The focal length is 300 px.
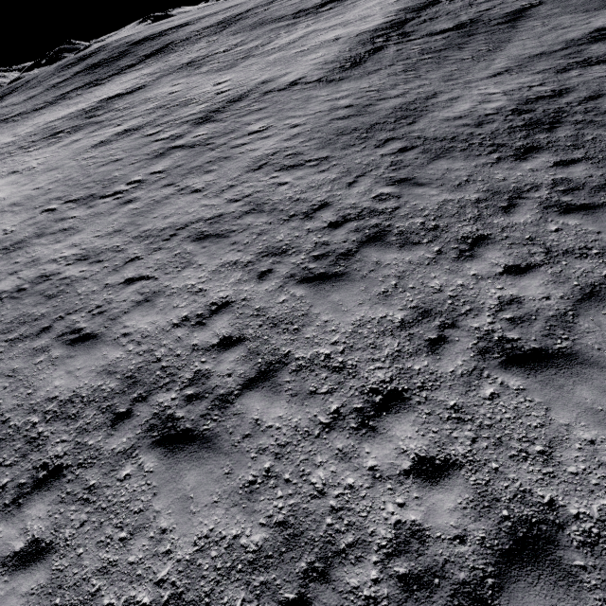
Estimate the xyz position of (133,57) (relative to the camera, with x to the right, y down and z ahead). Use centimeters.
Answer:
(-2757, -3986, 4916)

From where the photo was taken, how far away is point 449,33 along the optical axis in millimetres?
16516

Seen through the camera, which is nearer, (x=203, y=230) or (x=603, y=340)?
(x=603, y=340)

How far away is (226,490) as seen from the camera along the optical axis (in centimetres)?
441

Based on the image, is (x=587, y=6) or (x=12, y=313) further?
(x=587, y=6)

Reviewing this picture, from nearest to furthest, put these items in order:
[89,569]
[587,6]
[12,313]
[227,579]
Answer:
[227,579], [89,569], [12,313], [587,6]

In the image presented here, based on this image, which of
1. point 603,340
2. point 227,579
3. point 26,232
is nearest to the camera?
point 227,579

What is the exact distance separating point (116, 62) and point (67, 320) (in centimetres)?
6397

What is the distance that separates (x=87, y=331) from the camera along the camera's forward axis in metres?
7.34

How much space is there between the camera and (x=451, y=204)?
7434 mm

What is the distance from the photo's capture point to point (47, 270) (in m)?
9.69

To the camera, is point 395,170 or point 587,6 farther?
point 587,6

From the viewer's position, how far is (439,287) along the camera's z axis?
19.5ft

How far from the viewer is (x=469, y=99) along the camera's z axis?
11.1 metres

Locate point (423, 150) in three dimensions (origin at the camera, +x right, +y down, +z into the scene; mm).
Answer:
(3751, -4751, 9414)

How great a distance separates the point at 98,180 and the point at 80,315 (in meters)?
10.4

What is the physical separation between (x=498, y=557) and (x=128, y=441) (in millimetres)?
5553

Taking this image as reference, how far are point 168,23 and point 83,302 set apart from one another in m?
88.3

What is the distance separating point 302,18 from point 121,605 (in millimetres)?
45856

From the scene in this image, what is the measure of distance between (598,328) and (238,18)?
59.5 metres

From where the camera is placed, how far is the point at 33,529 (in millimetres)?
4633

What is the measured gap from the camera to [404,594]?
11.1ft

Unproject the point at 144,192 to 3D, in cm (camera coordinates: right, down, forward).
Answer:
(-649, -452, 1241)
